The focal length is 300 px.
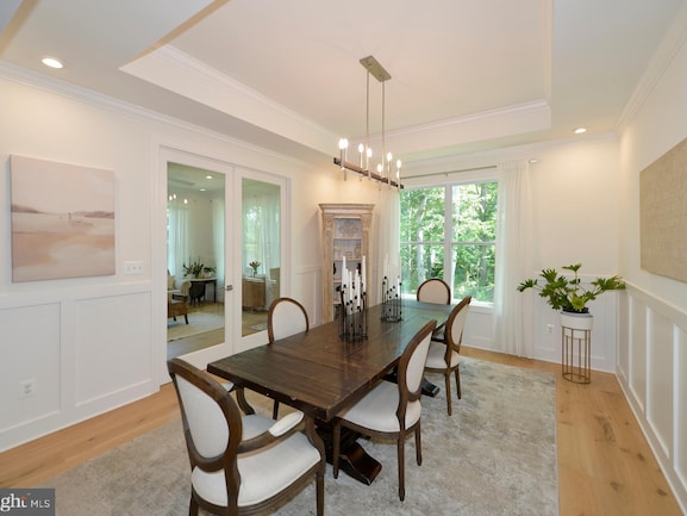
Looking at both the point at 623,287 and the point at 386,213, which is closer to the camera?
the point at 623,287

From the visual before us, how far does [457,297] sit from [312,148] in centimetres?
291

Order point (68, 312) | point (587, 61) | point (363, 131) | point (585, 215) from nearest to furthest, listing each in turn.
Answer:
point (587, 61) < point (68, 312) < point (585, 215) < point (363, 131)

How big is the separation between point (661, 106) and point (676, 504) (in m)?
2.44

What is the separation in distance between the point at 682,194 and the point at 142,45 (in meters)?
3.33

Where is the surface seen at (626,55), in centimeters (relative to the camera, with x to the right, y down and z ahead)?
(188, -134, 196)

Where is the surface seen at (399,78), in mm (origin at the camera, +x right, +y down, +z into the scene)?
(522, -1665, 2805)

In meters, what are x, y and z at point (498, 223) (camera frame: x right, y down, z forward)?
(2.03, -0.45, 3.92)

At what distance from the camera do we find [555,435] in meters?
2.24

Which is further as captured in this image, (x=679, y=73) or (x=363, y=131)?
(x=363, y=131)

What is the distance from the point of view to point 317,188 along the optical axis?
15.7ft

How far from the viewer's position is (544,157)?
369 centimetres

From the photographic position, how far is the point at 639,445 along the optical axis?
211cm

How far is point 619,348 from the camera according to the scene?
3.17 meters

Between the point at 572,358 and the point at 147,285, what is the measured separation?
14.5 ft

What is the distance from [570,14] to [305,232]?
3.61m

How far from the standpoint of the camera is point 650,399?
2137 millimetres

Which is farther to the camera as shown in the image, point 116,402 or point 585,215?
point 585,215

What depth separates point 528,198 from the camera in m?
3.70

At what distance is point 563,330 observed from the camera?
332 cm

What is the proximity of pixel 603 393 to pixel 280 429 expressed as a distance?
3.26 m

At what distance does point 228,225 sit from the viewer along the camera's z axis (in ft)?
11.9

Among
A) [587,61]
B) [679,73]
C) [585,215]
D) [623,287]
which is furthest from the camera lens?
[585,215]
